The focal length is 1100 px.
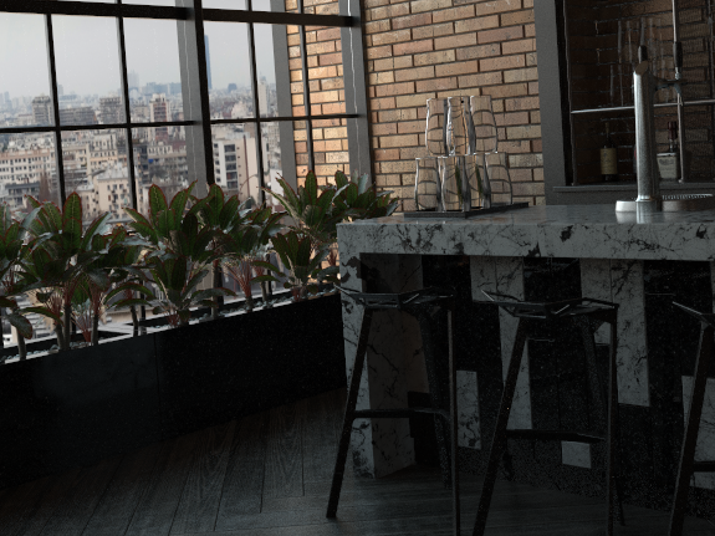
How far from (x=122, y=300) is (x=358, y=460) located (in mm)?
1339

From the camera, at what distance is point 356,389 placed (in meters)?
3.59

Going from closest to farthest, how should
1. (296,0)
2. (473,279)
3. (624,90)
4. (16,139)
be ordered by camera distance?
(473,279), (16,139), (624,90), (296,0)

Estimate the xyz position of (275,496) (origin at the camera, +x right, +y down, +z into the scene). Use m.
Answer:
(-0.28, 0.77, 3.79)

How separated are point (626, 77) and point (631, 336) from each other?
2423mm

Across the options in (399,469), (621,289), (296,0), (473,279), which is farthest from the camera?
(296,0)

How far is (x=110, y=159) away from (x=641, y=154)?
2.57m

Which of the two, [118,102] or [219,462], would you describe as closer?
[219,462]

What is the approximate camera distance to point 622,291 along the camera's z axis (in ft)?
11.2

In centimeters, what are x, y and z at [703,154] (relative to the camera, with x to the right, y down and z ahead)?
(167, -55, 542)

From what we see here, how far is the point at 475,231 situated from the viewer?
3.49 metres

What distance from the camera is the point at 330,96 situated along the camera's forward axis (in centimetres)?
612

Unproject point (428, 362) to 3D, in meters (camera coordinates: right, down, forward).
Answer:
(0.23, 0.31, 3.65)

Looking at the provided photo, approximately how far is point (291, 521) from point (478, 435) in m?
0.73

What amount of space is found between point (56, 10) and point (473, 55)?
85.3 inches

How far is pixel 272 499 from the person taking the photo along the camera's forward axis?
3764mm

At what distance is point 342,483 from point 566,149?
2330 mm

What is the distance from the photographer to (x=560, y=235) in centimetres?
329

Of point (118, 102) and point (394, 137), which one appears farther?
point (394, 137)

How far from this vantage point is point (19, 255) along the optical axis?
13.2 feet

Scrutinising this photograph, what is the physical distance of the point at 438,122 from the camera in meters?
3.93

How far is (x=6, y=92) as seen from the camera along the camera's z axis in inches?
182

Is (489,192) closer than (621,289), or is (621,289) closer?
(621,289)
